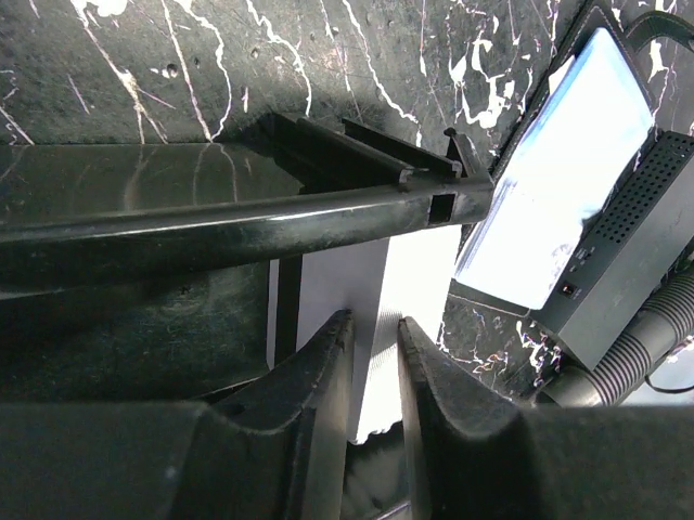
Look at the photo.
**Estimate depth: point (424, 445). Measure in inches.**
That's 2.9 inches.

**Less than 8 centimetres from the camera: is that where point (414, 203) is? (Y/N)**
N

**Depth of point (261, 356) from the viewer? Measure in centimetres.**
19.8 centimetres from the camera.

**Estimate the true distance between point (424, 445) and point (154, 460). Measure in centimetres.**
5.2 centimetres or so.

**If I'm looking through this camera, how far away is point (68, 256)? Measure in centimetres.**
I'd estimate 7.1 centimetres.

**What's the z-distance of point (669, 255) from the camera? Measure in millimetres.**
The depth is 341 millimetres.

